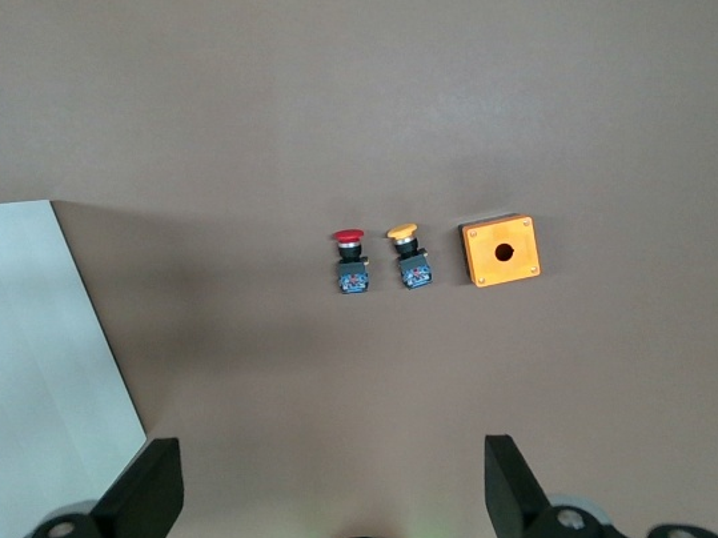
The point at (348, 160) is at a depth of 645 millimetres.
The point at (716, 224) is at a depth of 648 millimetres.
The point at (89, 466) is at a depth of 586 millimetres.
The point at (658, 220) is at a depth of 649 millimetres.
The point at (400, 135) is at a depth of 637 millimetres.
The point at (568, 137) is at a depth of 633 millimetres.
